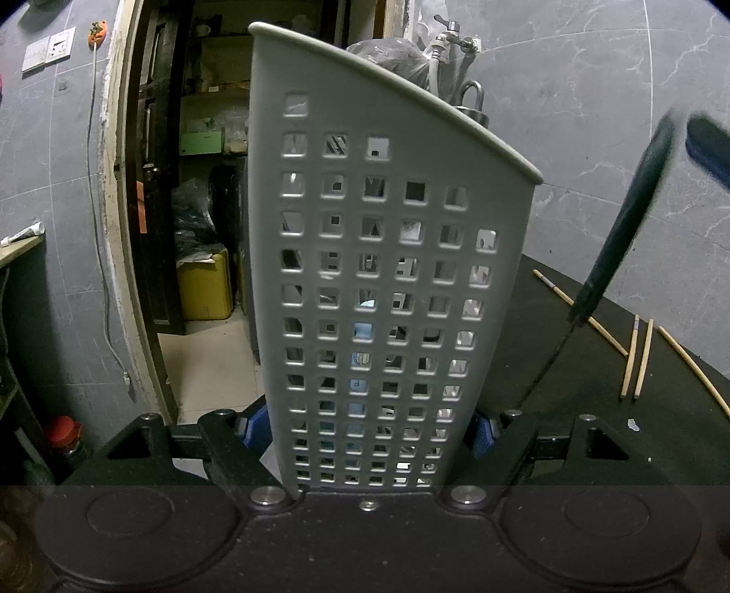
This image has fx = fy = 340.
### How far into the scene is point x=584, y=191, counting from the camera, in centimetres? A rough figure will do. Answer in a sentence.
Measured from the camera, point x=584, y=191 is 45cm away.

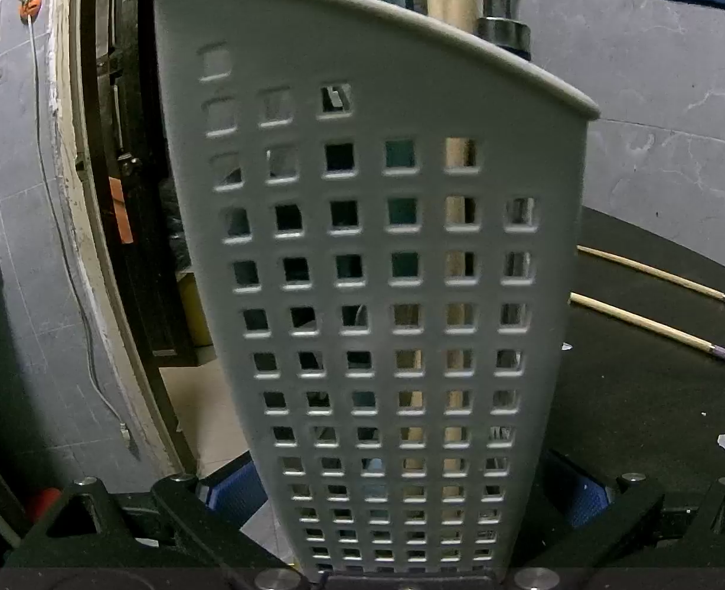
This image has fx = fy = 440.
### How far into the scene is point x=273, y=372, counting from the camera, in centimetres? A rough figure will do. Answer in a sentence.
Measured from the camera, point x=273, y=372 is 8cm away.

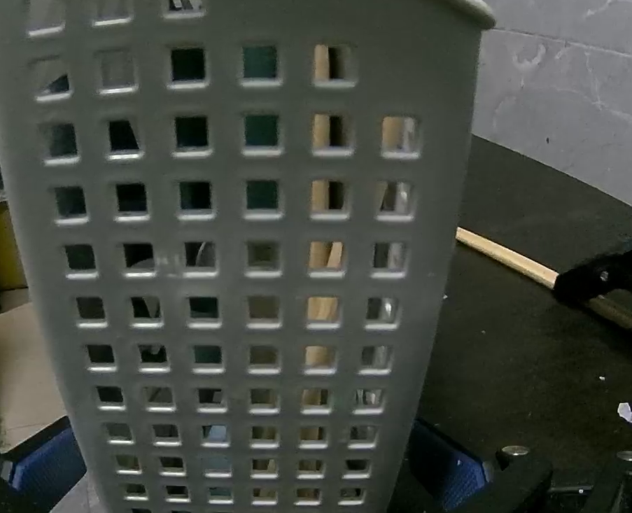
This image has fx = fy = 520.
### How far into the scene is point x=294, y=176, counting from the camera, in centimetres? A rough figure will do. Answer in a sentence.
Measured from the camera, point x=294, y=176 is 7cm away.

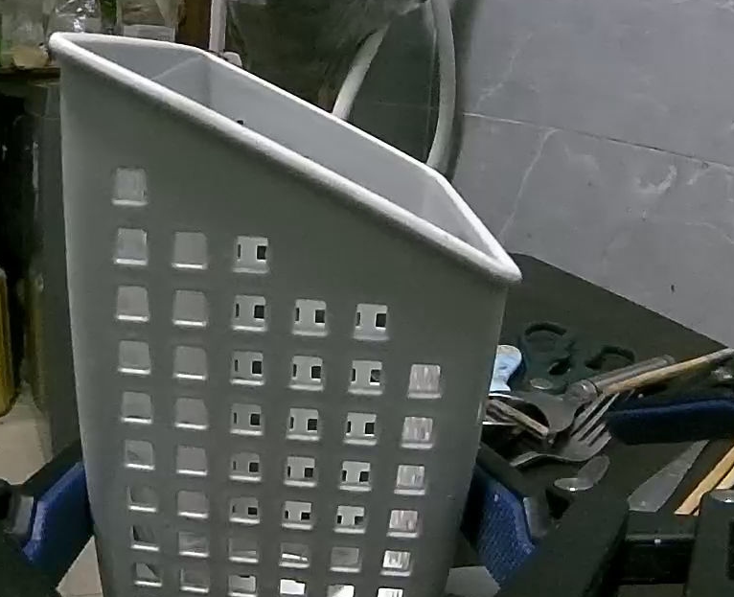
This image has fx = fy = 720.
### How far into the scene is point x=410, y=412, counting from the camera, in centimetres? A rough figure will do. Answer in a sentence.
Measured from the camera, point x=410, y=412 is 11cm away.

